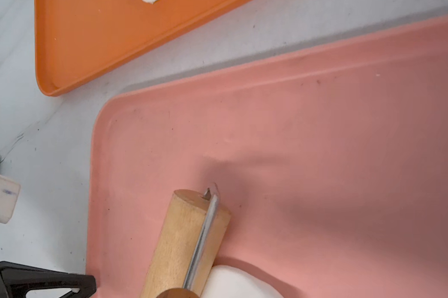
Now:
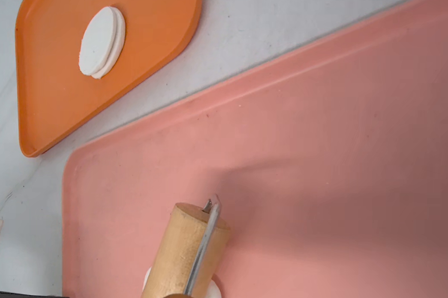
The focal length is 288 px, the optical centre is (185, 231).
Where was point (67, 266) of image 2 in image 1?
[92, 239]
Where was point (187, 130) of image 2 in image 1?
[279, 99]
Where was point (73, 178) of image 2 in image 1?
[105, 134]
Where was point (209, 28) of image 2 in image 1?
out of view
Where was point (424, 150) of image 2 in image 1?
out of view
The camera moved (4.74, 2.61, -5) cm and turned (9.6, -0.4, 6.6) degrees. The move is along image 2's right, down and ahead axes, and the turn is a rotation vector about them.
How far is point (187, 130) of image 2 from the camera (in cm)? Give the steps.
Same point in image 1: (279, 99)
Lens distortion: small, but non-square pixels can throw off triangulation
Estimated depth ~ 22.7 cm
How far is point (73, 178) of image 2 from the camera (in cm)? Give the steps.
Same point in image 1: (105, 134)
Lens distortion: small, but non-square pixels can throw off triangulation
Estimated depth ~ 32.1 cm
